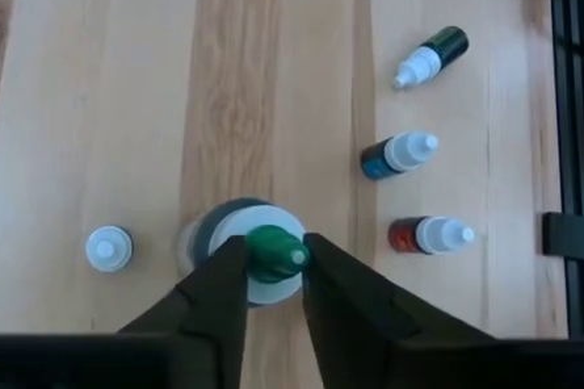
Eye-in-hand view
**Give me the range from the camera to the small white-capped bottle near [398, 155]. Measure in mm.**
In camera coordinates, the small white-capped bottle near [398, 155] has a depth of 201 millimeters.

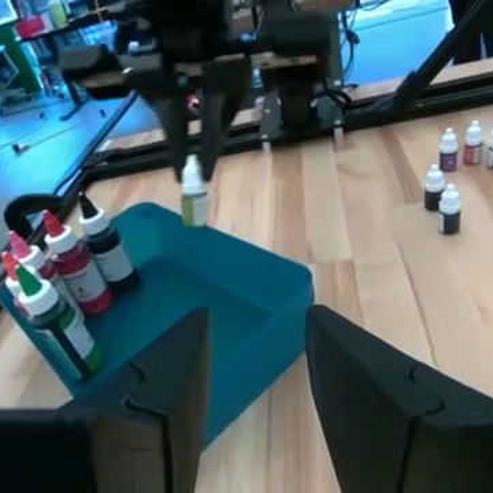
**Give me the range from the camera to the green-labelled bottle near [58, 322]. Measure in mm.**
In camera coordinates, the green-labelled bottle near [58, 322] has a depth of 356 millimeters.

